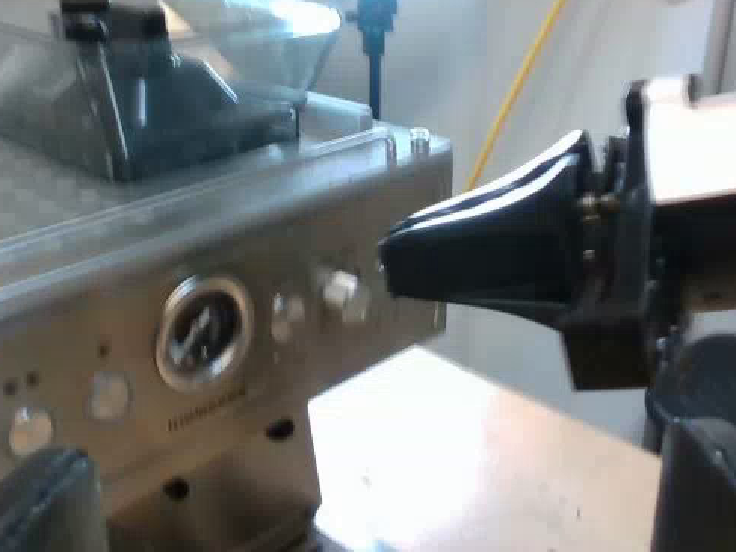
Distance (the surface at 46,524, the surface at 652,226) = 18.5 cm.
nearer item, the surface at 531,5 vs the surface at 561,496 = The surface at 561,496.
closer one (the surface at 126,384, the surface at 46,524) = The surface at 46,524.
